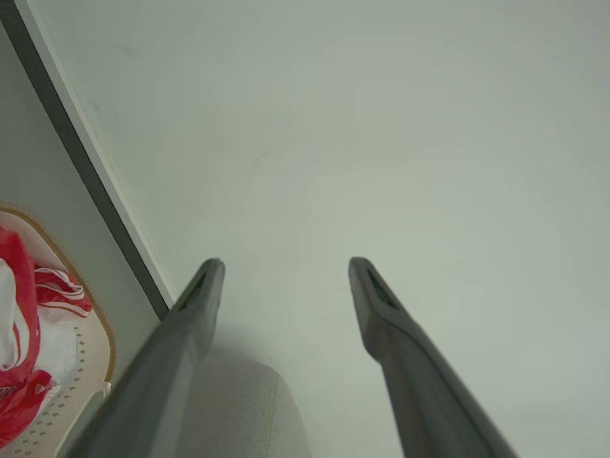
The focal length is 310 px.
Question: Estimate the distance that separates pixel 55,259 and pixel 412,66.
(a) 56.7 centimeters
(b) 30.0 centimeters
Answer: a

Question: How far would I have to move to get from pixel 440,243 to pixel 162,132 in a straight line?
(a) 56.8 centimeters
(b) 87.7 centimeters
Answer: a

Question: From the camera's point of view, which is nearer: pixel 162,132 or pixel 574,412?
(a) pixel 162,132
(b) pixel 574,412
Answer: a

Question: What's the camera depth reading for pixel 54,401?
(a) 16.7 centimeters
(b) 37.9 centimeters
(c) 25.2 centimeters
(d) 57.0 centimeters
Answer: b

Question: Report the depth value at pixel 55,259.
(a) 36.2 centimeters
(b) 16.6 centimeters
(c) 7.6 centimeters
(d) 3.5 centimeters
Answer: a

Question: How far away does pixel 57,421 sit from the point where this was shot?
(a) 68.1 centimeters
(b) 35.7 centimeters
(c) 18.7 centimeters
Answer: b

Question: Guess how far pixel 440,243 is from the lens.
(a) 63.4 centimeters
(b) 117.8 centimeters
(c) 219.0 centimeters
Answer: a

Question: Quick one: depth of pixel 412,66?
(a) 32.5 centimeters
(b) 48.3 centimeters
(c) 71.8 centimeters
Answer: b

